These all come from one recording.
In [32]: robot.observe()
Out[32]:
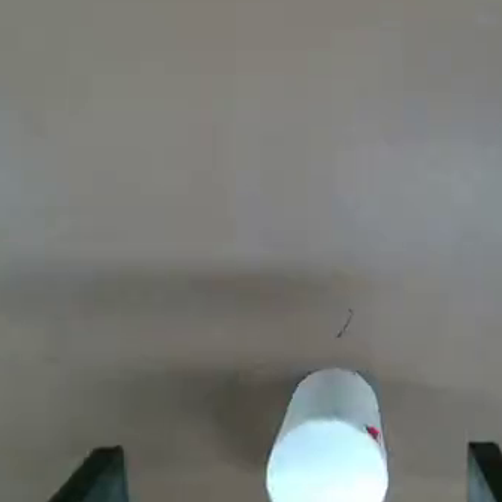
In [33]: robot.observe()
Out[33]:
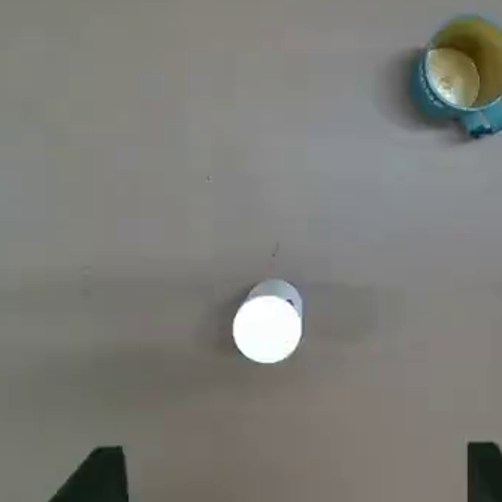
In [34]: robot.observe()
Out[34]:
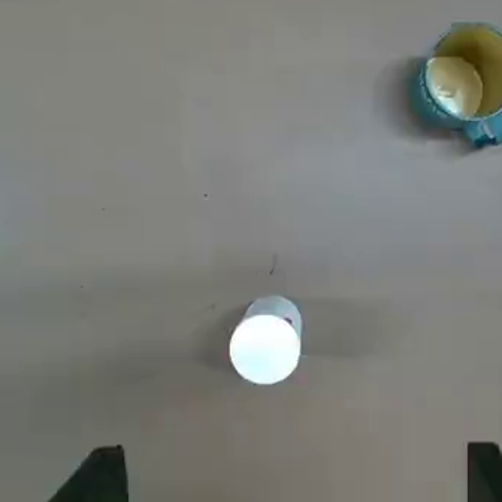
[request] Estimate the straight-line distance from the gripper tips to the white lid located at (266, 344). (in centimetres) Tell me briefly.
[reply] 32.0 centimeters from the fingertips.
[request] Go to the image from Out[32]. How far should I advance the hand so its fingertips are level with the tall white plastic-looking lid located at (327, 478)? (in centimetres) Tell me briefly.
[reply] About 11.1 centimeters along the axis.
